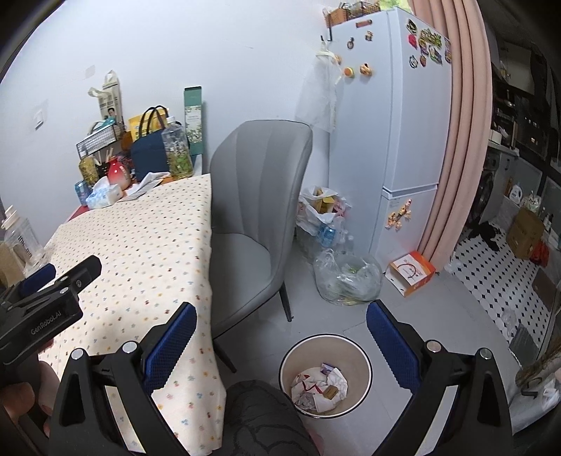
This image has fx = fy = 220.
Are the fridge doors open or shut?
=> The fridge doors are shut.
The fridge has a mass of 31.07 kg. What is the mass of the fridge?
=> 31.07 kg
Work out whether the grey chair at <252, 217> or the waste bin at <362, 355> is the more distant one.
=> the grey chair
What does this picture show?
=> It shows a room with a table under a patterned cloth, a grey chair, a fridge, a bin and a curtain, with black gripper parts in the foreground.
